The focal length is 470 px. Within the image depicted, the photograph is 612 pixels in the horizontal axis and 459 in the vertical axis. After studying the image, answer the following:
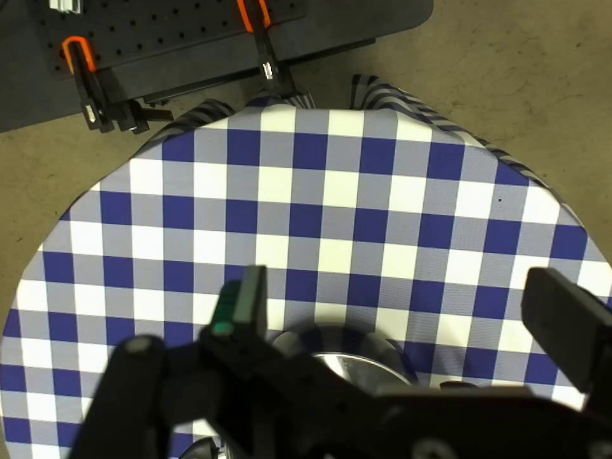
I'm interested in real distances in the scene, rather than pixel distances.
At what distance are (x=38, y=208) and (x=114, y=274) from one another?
960 mm

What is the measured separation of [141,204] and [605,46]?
4.075ft

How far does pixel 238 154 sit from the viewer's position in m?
0.572

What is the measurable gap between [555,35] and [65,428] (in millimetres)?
1380

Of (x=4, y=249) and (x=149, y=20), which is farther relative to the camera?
(x=4, y=249)

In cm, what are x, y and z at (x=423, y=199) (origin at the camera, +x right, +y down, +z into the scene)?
(14.4, -3.7, 57.2)

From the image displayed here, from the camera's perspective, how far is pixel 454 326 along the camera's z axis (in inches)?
24.00

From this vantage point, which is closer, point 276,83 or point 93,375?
point 276,83

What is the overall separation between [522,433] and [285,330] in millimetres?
552

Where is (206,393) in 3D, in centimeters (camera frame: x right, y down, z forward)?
(-2.4, 4.0, 11.3)

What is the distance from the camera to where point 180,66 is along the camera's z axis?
544 millimetres

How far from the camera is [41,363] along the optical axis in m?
0.667

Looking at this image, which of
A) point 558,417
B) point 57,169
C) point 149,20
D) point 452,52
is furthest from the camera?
point 57,169

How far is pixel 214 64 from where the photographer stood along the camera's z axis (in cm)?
54.1

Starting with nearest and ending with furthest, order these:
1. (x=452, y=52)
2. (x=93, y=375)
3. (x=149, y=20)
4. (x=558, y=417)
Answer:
(x=558, y=417)
(x=149, y=20)
(x=93, y=375)
(x=452, y=52)

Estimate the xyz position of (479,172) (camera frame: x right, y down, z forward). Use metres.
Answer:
(0.207, -0.068, 0.560)

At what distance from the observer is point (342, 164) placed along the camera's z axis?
568 mm

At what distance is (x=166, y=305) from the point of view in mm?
629

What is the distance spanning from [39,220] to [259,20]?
1.188 m

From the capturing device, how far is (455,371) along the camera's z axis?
0.625m

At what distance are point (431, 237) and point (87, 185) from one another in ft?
3.722

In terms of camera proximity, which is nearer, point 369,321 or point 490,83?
point 369,321

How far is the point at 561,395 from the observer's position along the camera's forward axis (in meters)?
0.624
